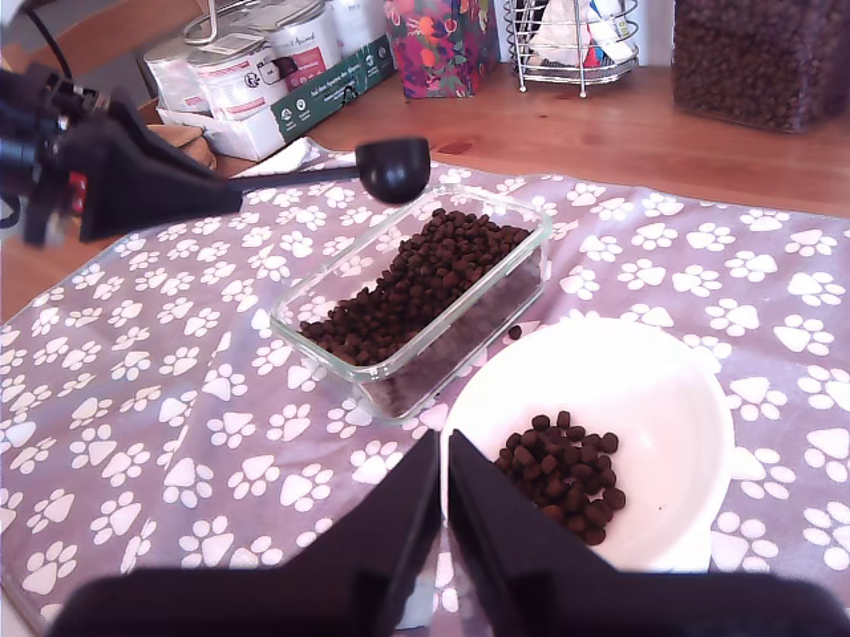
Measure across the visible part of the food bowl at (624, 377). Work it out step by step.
Actual size: about 12.5 cm
Opposite edges: (495, 356), (721, 501)
Size in the image = sqrt((721 - 495)^2 + (501 - 356)^2) = 269 px
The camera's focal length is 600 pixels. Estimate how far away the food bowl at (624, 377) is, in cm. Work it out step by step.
Depth = focal length * actual size / size in the image = 600 * 12.5 / 269 = 27.9 cm
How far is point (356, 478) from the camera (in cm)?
35.9
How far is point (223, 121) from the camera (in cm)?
73.4
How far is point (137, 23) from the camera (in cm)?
86.5
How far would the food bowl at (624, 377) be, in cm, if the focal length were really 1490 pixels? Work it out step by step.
Depth = focal length * actual size / size in the image = 1490 * 12.5 / 269 = 69.2 cm
